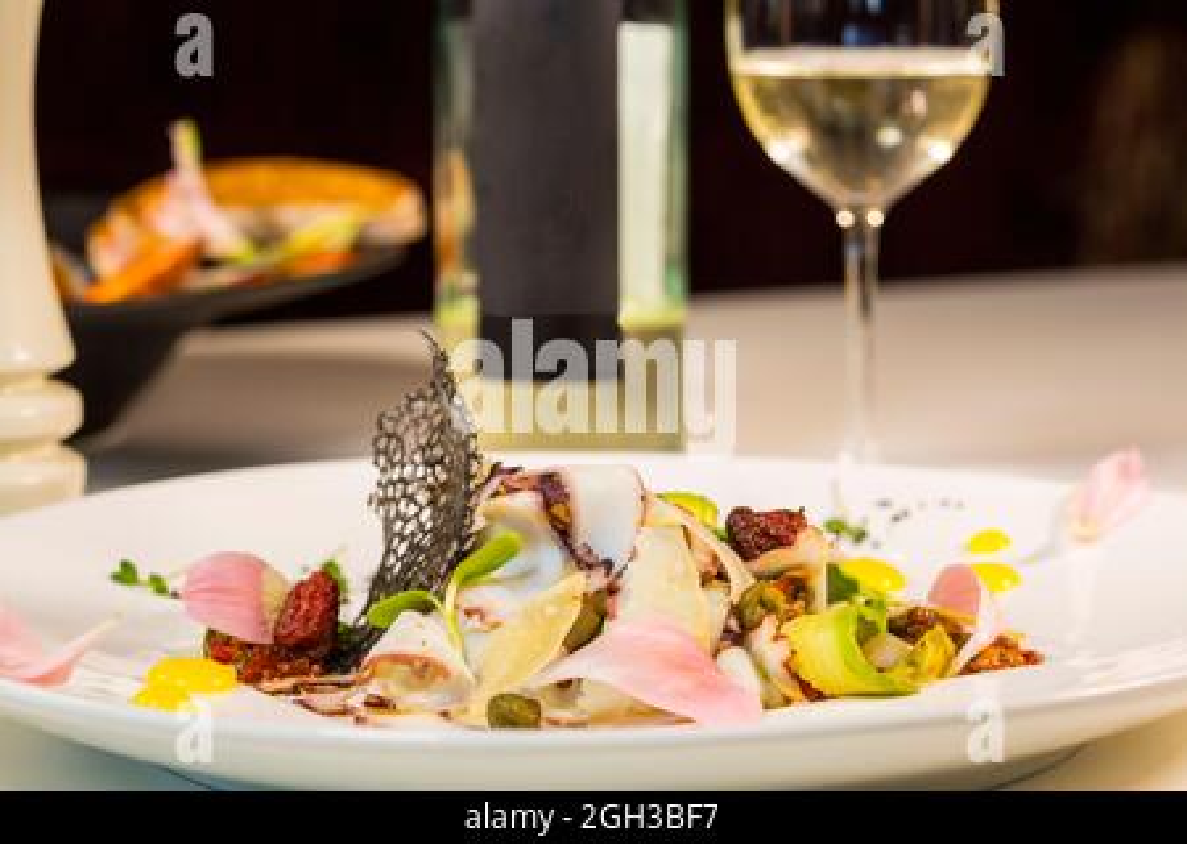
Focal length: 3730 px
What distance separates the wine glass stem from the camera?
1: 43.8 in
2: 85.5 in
1
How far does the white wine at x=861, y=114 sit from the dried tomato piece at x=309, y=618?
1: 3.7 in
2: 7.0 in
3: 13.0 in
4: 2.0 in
3
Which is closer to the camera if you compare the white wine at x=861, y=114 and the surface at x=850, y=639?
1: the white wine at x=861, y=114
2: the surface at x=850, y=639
2
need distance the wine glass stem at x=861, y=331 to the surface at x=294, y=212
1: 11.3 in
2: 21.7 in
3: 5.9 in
1
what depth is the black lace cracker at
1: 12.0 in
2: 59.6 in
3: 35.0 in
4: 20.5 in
3
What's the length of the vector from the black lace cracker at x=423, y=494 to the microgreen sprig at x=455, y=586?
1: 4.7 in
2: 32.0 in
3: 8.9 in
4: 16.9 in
1
